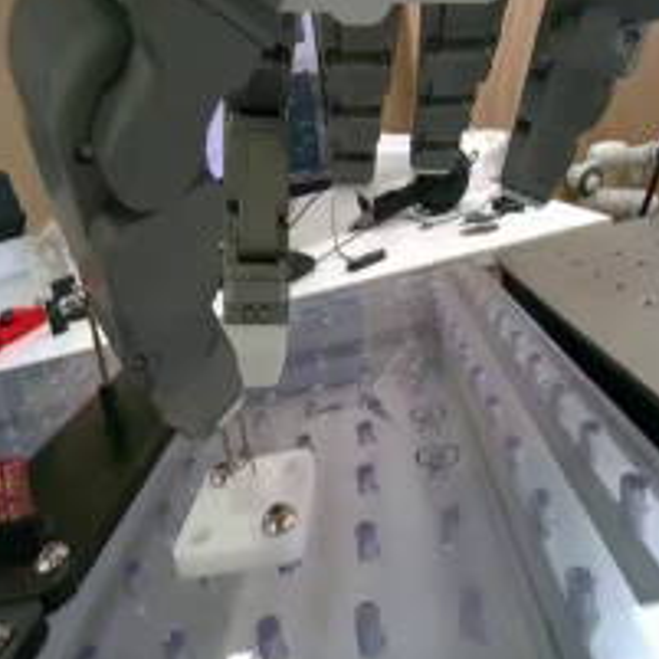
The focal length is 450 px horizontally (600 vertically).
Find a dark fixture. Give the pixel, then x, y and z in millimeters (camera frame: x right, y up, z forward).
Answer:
(50,522), at (-97, -51, 156)

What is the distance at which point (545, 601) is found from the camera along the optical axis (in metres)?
0.101

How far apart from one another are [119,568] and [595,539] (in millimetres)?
138

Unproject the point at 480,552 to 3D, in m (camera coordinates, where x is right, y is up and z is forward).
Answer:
(0.039, -0.044, 0.117)

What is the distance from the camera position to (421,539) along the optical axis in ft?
0.411

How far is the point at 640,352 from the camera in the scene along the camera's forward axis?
181mm

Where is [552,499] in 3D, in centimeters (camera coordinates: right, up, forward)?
(6.3, -3.6, 12.6)

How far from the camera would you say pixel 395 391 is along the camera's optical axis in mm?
198

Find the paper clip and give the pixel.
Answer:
(244, 444)

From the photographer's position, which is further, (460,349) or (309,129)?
(309,129)

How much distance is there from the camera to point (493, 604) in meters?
0.104

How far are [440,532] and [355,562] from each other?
2.5 cm

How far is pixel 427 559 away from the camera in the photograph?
119 mm

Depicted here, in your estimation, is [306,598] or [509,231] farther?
[509,231]

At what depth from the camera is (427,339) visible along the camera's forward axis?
0.777ft

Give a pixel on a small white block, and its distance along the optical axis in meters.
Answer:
(240, 529), 0.134 meters

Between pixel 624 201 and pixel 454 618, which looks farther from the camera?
pixel 624 201

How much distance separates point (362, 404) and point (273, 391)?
0.174ft

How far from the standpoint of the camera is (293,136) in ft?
3.098

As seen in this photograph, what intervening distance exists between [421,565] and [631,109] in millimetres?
3061
